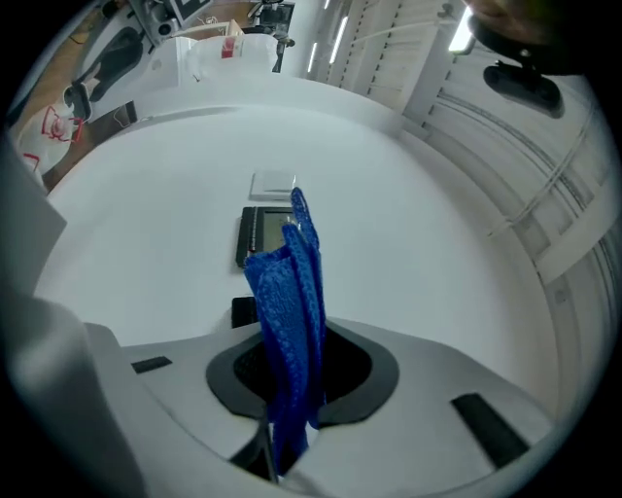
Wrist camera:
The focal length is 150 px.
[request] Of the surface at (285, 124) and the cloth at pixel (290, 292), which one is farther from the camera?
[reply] The surface at (285, 124) lies farther out.
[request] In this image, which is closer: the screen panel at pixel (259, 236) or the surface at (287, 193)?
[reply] Pretty sure it's the screen panel at pixel (259, 236).
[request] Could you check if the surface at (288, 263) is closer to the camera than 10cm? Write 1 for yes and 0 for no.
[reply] 1
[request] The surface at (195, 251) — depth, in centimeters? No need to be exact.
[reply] The camera is 15cm from the surface at (195, 251).
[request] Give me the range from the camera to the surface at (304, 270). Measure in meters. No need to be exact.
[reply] Depth: 0.08m.
